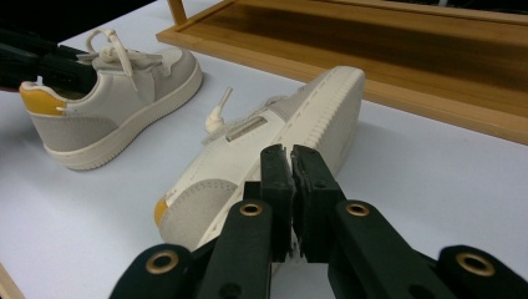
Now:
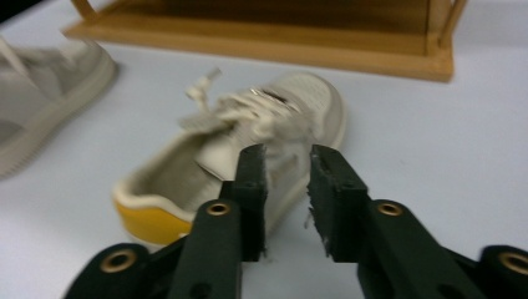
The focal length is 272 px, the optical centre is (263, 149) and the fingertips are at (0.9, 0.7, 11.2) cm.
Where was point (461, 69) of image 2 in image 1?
out of view
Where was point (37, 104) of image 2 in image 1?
[133, 105]
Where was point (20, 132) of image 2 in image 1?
[113, 129]
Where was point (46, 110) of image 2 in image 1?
[139, 111]
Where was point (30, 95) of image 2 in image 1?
[129, 95]
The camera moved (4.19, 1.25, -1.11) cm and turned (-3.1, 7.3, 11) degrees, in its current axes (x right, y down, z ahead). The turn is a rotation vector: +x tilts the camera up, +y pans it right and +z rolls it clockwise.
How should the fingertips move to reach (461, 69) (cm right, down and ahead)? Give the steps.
In image 1: out of view, so can't triangulate
Depth by eye ≈ 22.8 cm
Right of the camera ≈ 16.8 cm
Down from the camera ≈ -6.8 cm
Offset = (right, down, depth) - fingertips = (16.8, -6.8, 22.8) - (0.9, 0.7, 11.2) = (15.9, -7.5, 11.6) cm
Is that point where the fingertips would close? no
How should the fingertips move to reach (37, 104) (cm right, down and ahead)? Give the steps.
In image 1: (133, 105)
Lens distortion: small
Without the rotation = (133, 105) rotated by (3.1, -7.3, -11) degrees = (78, 117)
Shift in x = 78 - 37 = 41 px
Pixels from centre = 78 - 263 = -185 px
Depth = (focal length · move right - pixels from centre · move ahead) / shift = (272 · 4.19 - (-185) · (-1.11)) / 41 = (1139.68 - 205.35) / 41 = 934.33 / 41 = 22.8 cm
Right of the camera ≈ -19.2 cm
Down from the camera ≈ -3.8 cm
Offset = (right, down, depth) - fingertips = (-19.2, -3.8, 22.8) - (0.9, 0.7, 11.2) = (-20.1, -4.5, 11.6) cm
Is that point where the fingertips would close? no
